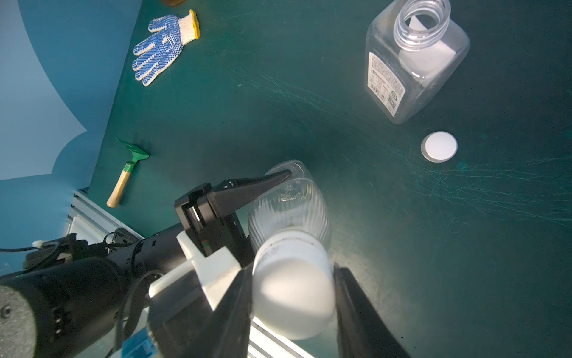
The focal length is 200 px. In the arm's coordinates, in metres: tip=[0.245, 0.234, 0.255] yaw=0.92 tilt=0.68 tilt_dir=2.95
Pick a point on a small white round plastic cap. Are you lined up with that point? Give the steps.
Small white round plastic cap: at (291, 300)
Where the gripper would land, going straight down: (297, 283)
Offset right in the image ≈ -0.001 m
Offset up in the image ≈ -0.003 m
Image right, in the arm's axes = (cos(yaw), sin(yaw)) = (cos(0.92), sin(0.92)) = (0.606, 0.796)
Image up, in the arm's axes = (-sin(yaw), cos(yaw)) = (-0.796, 0.606)
Move = offset right × image right + offset up × image up = -0.001 × (0.606, 0.796) + (-0.003) × (-0.796, 0.606) = (0.002, -0.003) m
Target = tip + move = (0.245, 0.234) + (0.002, -0.003) = (0.247, 0.231) m
Distance to move = √(0.002² + (-0.003)²) = 0.004 m
Lined up (within 0.02 m)? 0.004 < 0.02, so yes
